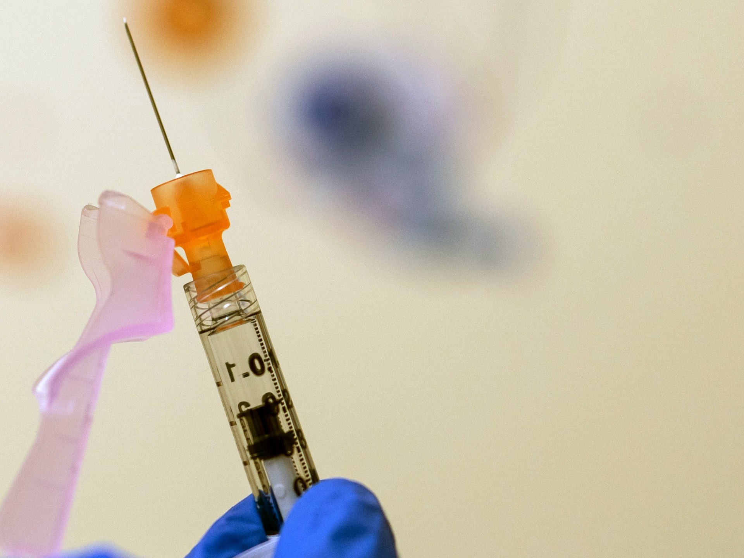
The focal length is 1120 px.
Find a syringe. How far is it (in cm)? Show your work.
Position in the image: (235, 341)
Endpoints: (124, 24), (291, 508)
Size in pixels = √((291 - 124)² + (508 - 24)²) = 512 px
Real size ≈ 7.7 cm
Distance = focal length × real size / size in pixels = 1120 × 7.7 / 512 = 16.8 cm
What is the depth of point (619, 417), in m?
0.240
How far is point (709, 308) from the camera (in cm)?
23.9
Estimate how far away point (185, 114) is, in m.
0.246
